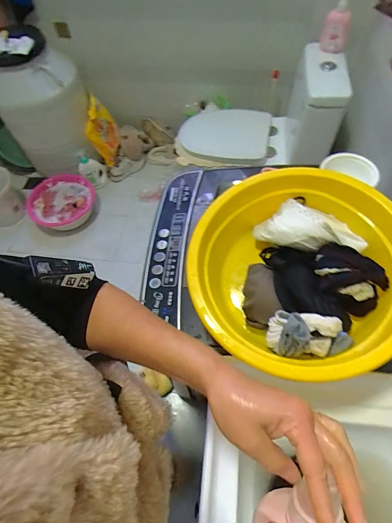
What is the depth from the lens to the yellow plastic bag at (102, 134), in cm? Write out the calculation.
Opposite edges: (89, 94), (112, 167)
Actual span parallel to the image plane ≈ 42.6 cm
Span in pixels = √((112 − 89)² + (167 − 94)²) = 77 px
Focal length ≈ 310 px
Depth = focal length × actual span / span in pixels = 310 × 42.6 / 77 = 171.5 cm
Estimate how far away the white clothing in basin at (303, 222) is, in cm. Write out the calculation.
Opposite edges: (254, 226), (368, 246)
Actual span parallel to the image plane ≈ 21.1 cm
Span in pixels = √((368 − 254)² + (246 − 226)²) = 116 px
Depth = focal length × actual span / span in pixels = 310 × 21.1 / 116 = 56.4 cm
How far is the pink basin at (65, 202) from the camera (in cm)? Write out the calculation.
Opposite edges: (25, 202), (95, 202)
Actual span parallel to the image plane ≈ 38.3 cm
Span in pixels = 95 − 25 = 70 px
Depth = focal length × actual span / span in pixels = 310 × 38.3 / 70 = 169.6 cm
